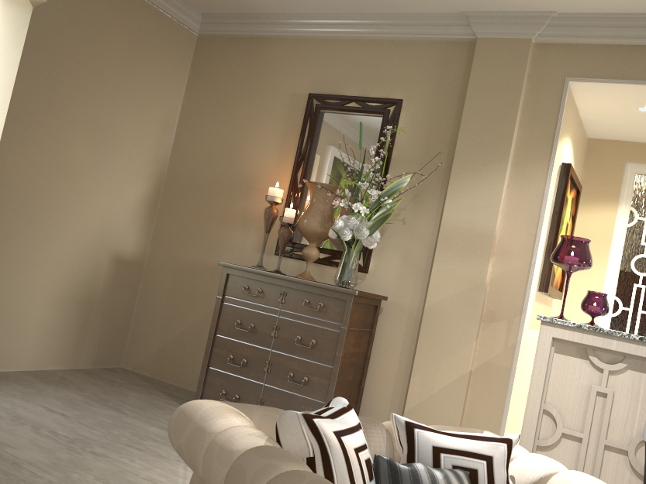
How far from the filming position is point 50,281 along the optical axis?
12.5ft

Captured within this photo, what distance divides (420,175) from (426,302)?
697 millimetres

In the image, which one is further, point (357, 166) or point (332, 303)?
point (357, 166)

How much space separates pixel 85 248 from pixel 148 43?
1.32 metres

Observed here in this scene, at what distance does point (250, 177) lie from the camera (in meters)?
4.23

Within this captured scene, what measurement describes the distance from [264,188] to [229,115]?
0.57m

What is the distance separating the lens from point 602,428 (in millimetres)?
2823

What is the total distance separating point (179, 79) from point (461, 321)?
95.3 inches

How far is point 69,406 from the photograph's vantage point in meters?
3.23

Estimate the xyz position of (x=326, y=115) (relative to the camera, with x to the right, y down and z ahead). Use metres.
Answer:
(0.02, -0.75, 4.05)

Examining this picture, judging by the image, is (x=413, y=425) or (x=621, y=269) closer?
(x=413, y=425)

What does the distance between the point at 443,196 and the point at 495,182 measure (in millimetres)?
294

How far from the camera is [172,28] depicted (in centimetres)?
434

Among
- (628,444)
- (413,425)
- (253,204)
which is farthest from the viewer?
(253,204)

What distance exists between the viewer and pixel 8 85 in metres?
3.41

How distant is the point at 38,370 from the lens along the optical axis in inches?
151

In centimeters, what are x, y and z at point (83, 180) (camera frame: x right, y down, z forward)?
(-138, -35, 390)

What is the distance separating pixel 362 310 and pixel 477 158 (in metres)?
0.99

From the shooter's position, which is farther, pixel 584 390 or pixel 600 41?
pixel 600 41

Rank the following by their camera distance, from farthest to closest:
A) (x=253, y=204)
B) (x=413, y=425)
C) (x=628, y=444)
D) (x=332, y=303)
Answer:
(x=253, y=204) → (x=332, y=303) → (x=628, y=444) → (x=413, y=425)

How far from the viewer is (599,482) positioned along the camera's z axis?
4.62ft

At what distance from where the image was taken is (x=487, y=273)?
347 cm

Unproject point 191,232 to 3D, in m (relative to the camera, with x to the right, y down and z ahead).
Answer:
(-0.84, -0.06, 4.36)
